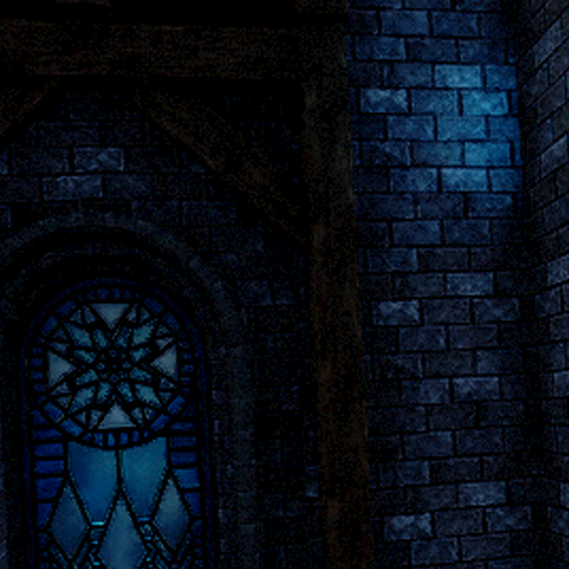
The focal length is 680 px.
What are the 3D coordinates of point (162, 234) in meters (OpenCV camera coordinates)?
(-0.76, -0.28, 4.40)

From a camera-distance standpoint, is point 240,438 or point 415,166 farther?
point 415,166

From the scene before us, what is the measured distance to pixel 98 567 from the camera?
4.59m

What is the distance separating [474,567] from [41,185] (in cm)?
392

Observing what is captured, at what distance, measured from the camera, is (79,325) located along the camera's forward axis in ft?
16.1

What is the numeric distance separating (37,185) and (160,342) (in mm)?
1297

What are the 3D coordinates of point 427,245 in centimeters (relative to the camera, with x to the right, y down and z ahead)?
(102, -25, 489)

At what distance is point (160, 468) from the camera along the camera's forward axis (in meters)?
4.77

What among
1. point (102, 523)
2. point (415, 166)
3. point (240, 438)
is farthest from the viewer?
point (415, 166)

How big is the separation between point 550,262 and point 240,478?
2.54 metres

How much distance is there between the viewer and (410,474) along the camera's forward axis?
15.0ft

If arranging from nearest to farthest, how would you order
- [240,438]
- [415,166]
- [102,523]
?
[240,438] < [102,523] < [415,166]

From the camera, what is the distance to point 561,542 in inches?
172

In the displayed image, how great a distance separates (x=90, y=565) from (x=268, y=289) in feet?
7.57

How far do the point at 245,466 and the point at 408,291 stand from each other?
1687 mm

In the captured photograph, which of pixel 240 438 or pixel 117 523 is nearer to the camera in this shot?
pixel 240 438

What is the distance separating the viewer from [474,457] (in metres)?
4.65

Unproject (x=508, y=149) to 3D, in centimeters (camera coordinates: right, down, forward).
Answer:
(163, -94, 510)

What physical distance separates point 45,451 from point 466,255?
3280 millimetres

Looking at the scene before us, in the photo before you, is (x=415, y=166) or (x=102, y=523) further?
(x=415, y=166)

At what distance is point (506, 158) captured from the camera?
16.7ft

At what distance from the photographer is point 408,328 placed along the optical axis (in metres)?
4.77

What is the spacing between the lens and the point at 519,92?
516 centimetres
